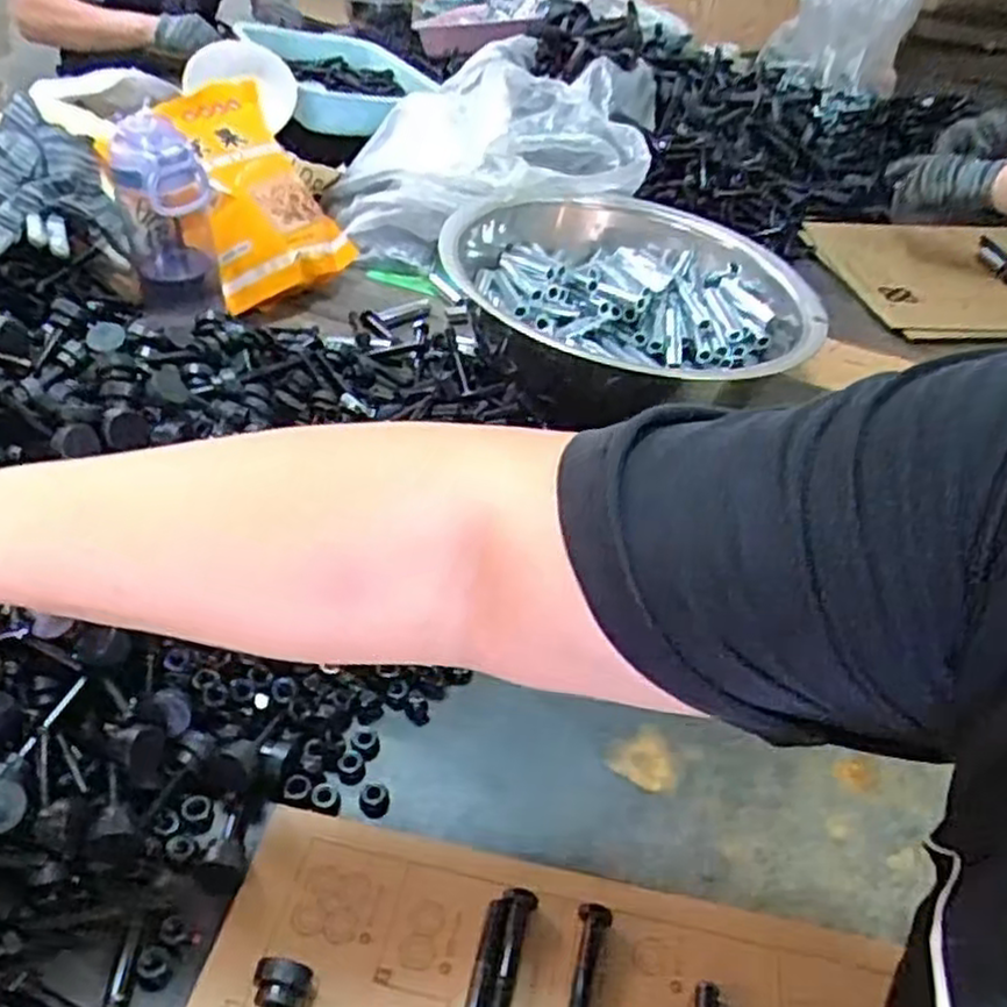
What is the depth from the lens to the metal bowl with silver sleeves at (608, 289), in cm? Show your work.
Opposite edges: (436, 246), (828, 332)
True size parallel to the image plane ~ 38.4 cm
Size in pixels = sqrt((828 - 436)**2 + (332 - 246)**2) = 401 px
Focal length ~ 850 px
Distance = focal length * true size / size in pixels = 850 * 38.4 / 401 = 81.4 cm
